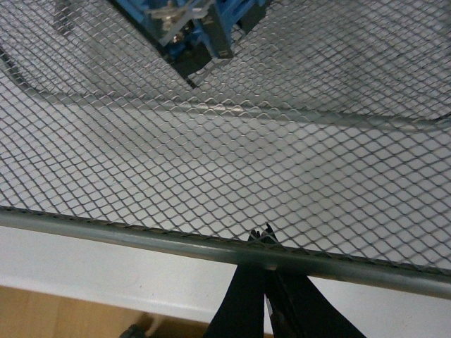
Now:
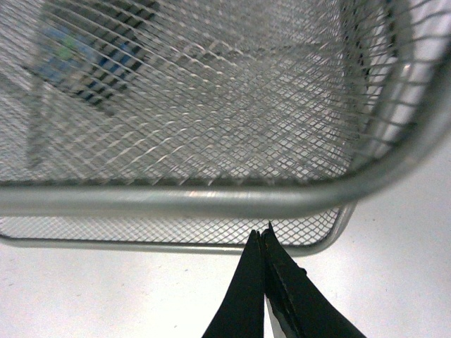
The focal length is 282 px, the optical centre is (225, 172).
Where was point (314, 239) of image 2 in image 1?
[439, 116]
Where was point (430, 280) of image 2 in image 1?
out of view
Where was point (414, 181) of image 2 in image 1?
out of view
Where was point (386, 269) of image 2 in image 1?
out of view
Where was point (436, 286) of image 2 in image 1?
out of view
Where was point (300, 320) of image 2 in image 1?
on the gripper
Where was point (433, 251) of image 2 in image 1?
out of view
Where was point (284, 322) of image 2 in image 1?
on the gripper
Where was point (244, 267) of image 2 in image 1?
on the gripper
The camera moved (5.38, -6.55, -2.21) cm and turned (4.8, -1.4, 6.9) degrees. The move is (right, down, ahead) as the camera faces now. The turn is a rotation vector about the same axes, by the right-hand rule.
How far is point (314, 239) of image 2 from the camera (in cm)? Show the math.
In image 1: (439, 116)
Lens distortion: small
With the camera's turn undone = (439, 116) rotated by (-4.8, 1.4, -6.9) degrees = (439, 114)
Shift in x = 439 − 314 = 125 px
Pixels from centre = 439 − 225 = 214 px
Depth = (focal length × move right − pixels from centre × move ahead) ÷ shift = (282 × 5.38 − 214 × (-2.21)) ÷ 125 = (1517.16 − (-472.94)) ÷ 125 = 1990.1 ÷ 125 = 15.9 cm
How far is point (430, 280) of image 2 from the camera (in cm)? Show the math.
In image 1: out of view, so can't triangulate
Depth ≈ 17.2 cm
